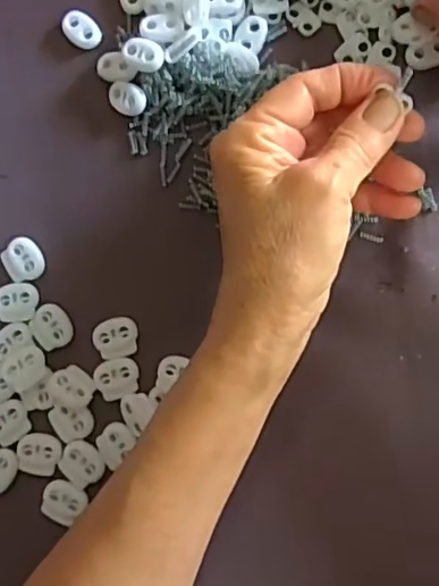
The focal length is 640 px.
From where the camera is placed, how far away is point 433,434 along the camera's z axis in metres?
0.309

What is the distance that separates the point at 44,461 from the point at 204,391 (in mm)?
119

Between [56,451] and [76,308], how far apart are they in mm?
70

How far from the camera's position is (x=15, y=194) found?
1.076ft

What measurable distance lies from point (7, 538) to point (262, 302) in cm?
18.9

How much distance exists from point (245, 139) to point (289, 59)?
0.332 feet

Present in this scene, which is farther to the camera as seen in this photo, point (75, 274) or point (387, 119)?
point (75, 274)

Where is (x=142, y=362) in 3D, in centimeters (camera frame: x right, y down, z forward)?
(-3.8, 3.4, 32.1)

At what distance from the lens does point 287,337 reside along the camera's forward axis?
9.53 inches

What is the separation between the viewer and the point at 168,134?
32.0 cm

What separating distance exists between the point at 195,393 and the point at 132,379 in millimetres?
79

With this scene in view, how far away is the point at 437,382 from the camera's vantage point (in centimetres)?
30.9

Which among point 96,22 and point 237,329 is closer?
point 237,329

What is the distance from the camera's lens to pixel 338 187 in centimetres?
23.4

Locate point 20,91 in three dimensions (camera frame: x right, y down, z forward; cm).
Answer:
(-10.5, -10.6, 32.7)

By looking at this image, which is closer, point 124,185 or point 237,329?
point 237,329

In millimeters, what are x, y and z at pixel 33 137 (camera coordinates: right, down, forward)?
(-97, -81, 326)

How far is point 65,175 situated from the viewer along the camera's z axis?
32.5cm

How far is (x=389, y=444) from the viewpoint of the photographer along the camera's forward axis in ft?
1.017

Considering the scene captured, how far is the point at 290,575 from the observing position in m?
0.314

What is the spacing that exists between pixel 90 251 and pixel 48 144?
6.0cm
